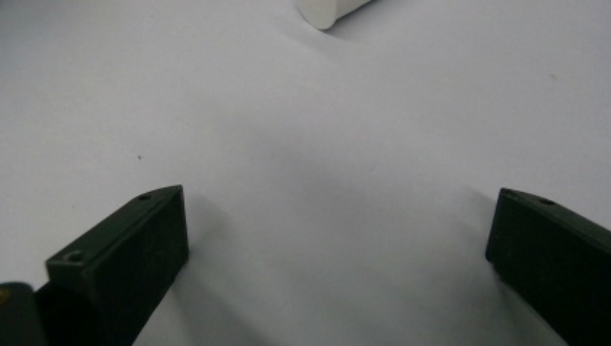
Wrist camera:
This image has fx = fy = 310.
* **nearest pick (pixel 535,327, pixel 211,72):** pixel 535,327
* **line length pixel 366,137 to pixel 446,129:** 3 cm
* **farther item, pixel 446,129 vs pixel 32,43:** pixel 32,43
* **pixel 366,137 distance to camera:** 12 cm
* **depth at pixel 242,198:** 10 cm
* **pixel 241,108 depth from viewpoint:** 12 cm
